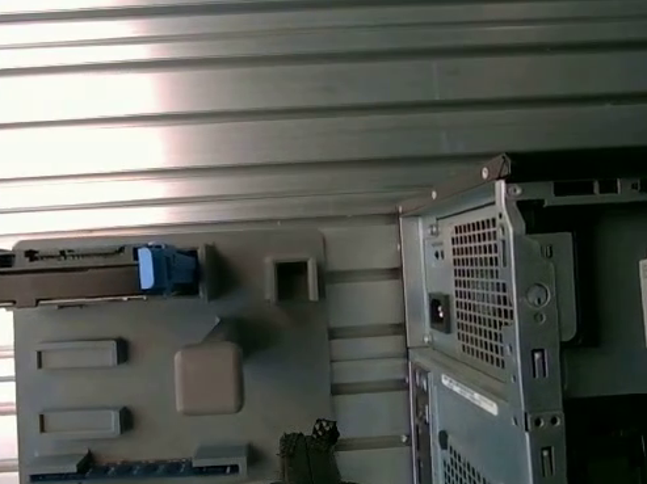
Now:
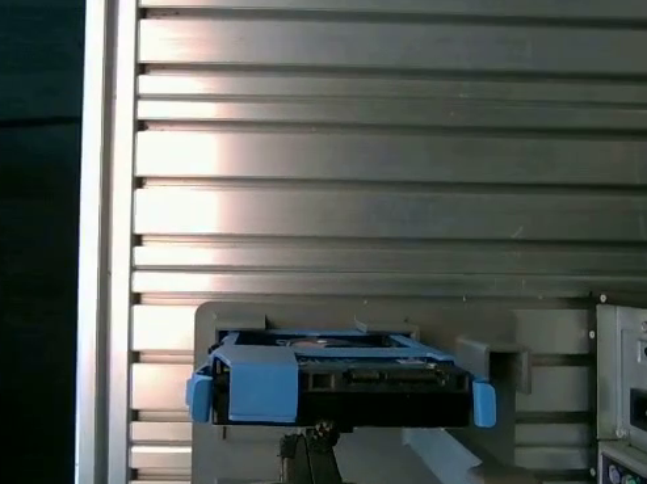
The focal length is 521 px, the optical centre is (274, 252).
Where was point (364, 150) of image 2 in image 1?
[169, 85]
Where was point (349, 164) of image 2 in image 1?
[156, 100]
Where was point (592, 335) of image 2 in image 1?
[399, 247]
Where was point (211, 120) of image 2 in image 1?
[24, 67]
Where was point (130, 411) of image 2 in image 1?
out of view
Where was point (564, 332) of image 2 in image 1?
[375, 248]
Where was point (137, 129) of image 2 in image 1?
out of view
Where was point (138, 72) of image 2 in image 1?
out of view
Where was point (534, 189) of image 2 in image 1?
[338, 112]
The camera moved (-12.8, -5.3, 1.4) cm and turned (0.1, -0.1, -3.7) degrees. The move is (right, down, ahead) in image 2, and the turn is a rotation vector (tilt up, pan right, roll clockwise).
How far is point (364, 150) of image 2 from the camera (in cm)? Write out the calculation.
Same point in image 1: (169, 85)
Lens distortion: small
With the camera's turn undone = (169, 85) rotated by (-0.1, 0.1, 3.7) degrees = (181, 80)
Shift in x = 181 − 364 = -183 px
Pixels from centre = 181 − 274 = -93 px
Depth = (focal length × move right − pixels from centre × move ahead) ÷ shift = (521 × (-12.8) − (-93) × 1.4) ÷ (-183) = (-6668.8 − (-130.2)) ÷ (-183) = -6538.6 ÷ (-183) = 35.7 cm
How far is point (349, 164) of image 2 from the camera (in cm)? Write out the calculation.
Same point in image 1: (156, 100)
Lens distortion: small
With the camera's turn undone = (156, 100) rotated by (-0.1, 0.1, 3.7) degrees = (167, 94)
Shift in x = 167 − 349 = -182 px
Pixels from centre = 167 − 274 = -107 px
Depth = (focal length × move right − pixels from centre × move ahead) ÷ shift = (521 × (-12.8) − (-107) × 1.4) ÷ (-182) = (-6668.8 − (-149.8)) ÷ (-182) = -6519 ÷ (-182) = 35.8 cm
